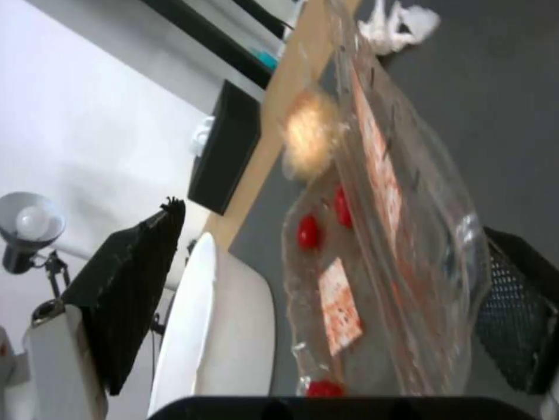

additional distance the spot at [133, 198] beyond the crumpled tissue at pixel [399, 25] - 53.1 cm.
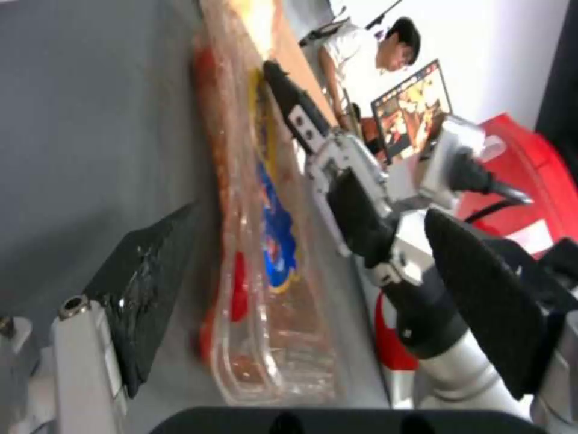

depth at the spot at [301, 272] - 19.2 cm.
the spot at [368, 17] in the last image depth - 312.8 cm.
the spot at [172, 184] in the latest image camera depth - 15.9 cm.
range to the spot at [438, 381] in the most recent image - 19.9 cm.
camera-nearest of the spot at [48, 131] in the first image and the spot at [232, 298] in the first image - The spot at [232, 298] in the first image.
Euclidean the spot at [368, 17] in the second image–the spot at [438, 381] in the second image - 348.0 cm.
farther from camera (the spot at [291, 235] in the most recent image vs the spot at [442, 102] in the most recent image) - The spot at [442, 102] in the most recent image.
